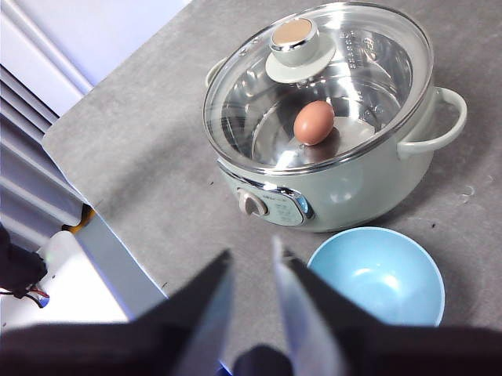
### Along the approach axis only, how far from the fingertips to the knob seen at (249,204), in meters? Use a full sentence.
Looking down the gripper's axis, the fingertips are behind the knob seen at (249,204) by 0.221 meters.

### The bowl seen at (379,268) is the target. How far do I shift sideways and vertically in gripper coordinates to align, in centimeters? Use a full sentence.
The alignment correction needed for the bowl seen at (379,268) in the gripper's frame is 12.5 centimeters right and 13.6 centimeters down.

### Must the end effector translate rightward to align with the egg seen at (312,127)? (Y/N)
Y

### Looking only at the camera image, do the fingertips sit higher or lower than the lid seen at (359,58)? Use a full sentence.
In the camera image, the fingertips appear lower than the lid seen at (359,58).

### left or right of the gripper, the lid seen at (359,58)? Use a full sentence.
To reach the lid seen at (359,58), the hand has to go right.

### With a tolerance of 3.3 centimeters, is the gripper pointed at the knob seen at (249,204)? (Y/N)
N

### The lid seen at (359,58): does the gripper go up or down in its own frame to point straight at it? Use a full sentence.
For pointing at the lid seen at (359,58), the required vertical shift in the tool frame is up.

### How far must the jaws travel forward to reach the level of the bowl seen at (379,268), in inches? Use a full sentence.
The forward offset of the bowl seen at (379,268) from the gripper's fingertips along the gripper's axis is 7.5 inches.

